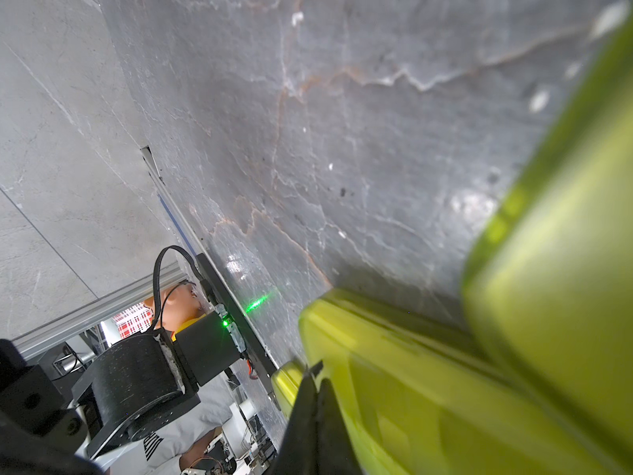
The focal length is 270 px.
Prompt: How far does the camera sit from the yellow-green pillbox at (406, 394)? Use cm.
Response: Its depth is about 6.5 cm.

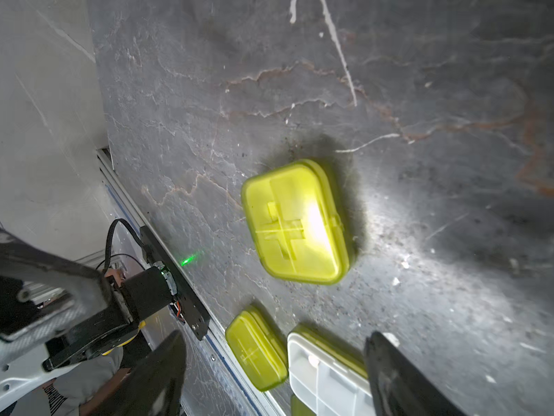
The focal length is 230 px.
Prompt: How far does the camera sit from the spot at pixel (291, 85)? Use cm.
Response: Its depth is about 14.0 cm.

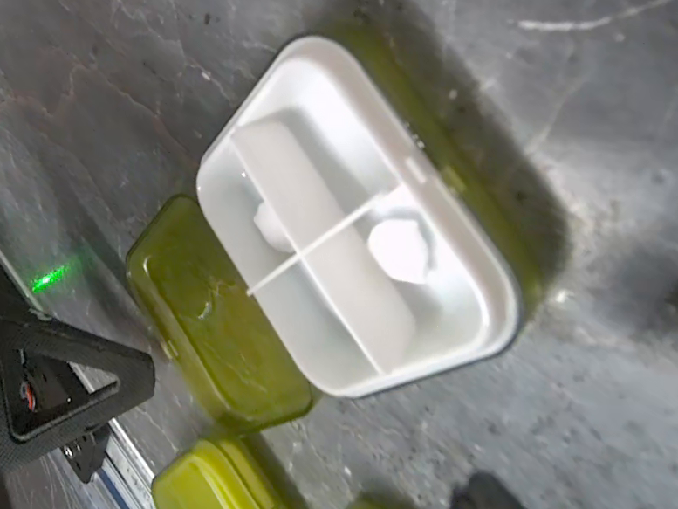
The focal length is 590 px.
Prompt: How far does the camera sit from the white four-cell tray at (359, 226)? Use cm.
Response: Its depth is about 12.5 cm.

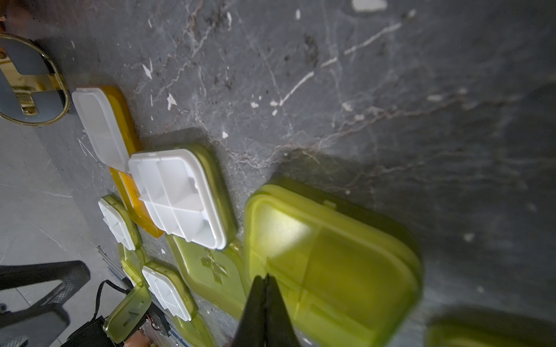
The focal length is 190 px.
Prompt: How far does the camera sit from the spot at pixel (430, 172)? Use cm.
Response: Its depth is about 6.6 cm.

